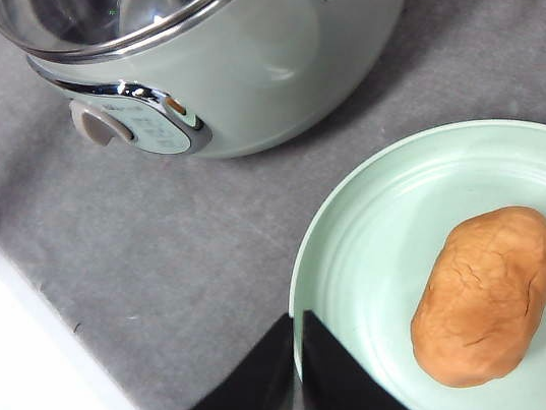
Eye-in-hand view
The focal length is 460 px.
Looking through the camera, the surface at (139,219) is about 365 mm away.
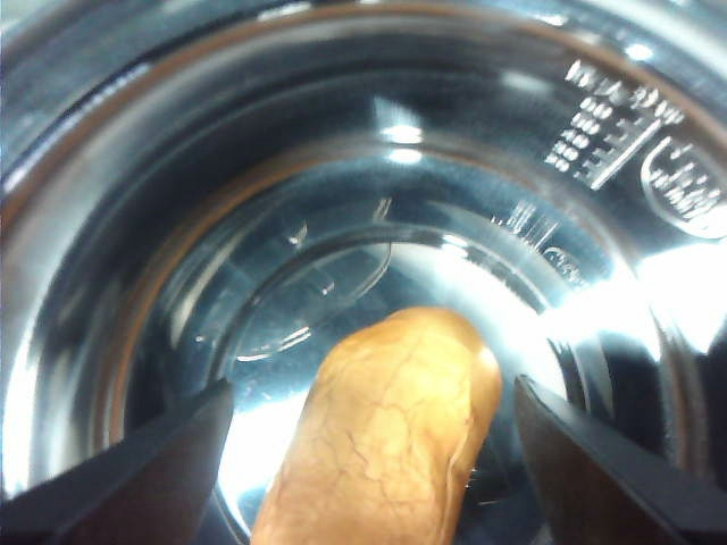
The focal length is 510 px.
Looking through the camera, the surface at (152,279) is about 175 mm away.
